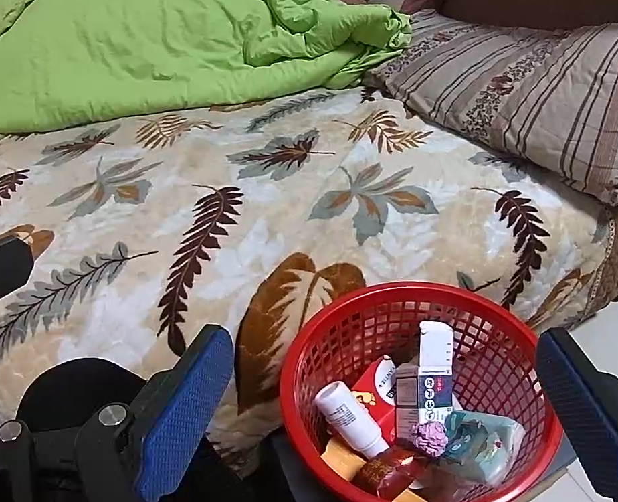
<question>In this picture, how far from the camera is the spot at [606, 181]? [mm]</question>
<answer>Approx. 417 millimeters</answer>
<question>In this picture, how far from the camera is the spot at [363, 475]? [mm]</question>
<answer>Approx. 303 millimeters</answer>
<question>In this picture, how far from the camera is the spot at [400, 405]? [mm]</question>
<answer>Approx. 345 millimeters</answer>
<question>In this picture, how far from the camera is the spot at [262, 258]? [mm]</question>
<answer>Approx. 395 millimeters</answer>
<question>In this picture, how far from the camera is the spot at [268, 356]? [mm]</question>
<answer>Approx. 344 millimeters</answer>
